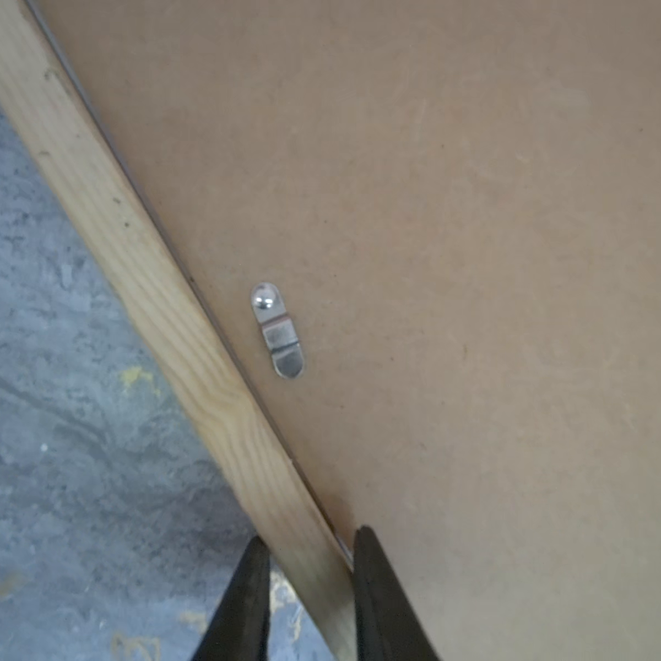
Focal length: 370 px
Say how far the tool tip is from the small metal clip located at 267,304.
Answer: 61 mm
How far sideways must you move the gripper to be aligned with the brown backing board located at 536,198?
Answer: 67 mm to the right
